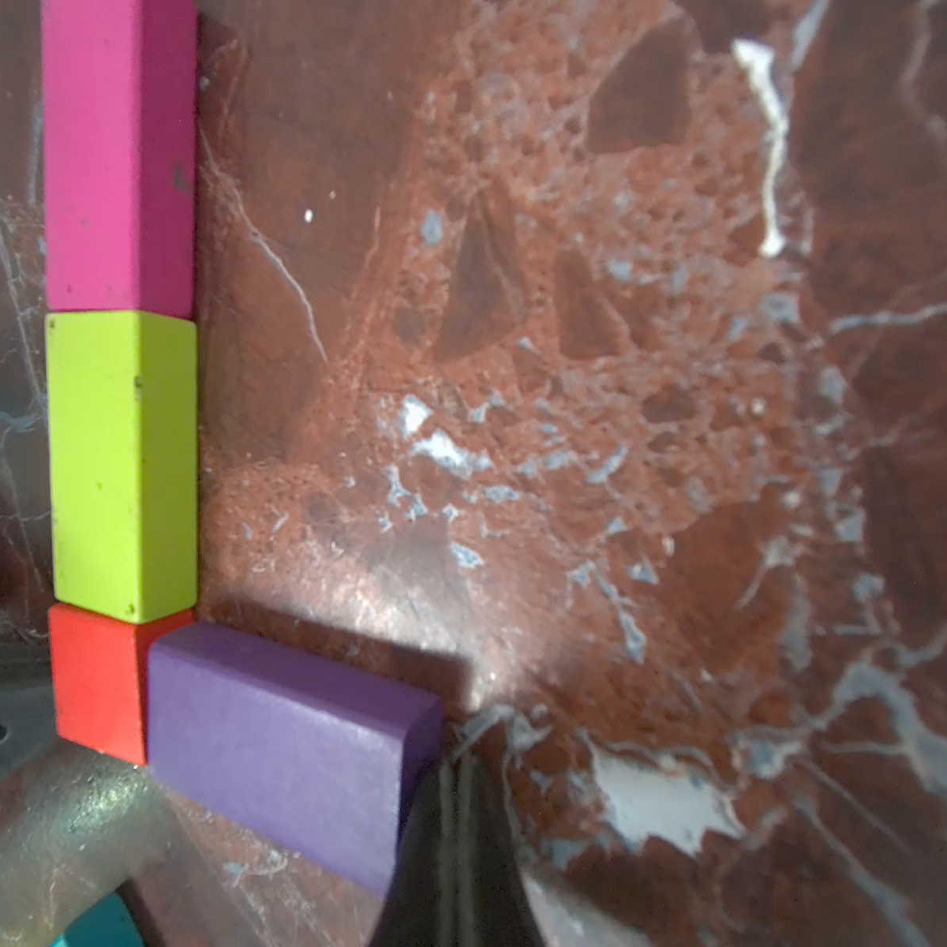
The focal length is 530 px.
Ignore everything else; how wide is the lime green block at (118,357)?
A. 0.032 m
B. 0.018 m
A.
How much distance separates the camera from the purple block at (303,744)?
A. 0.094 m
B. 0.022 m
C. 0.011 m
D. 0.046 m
A.
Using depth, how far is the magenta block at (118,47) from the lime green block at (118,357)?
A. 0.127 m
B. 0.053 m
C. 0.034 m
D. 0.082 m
B.
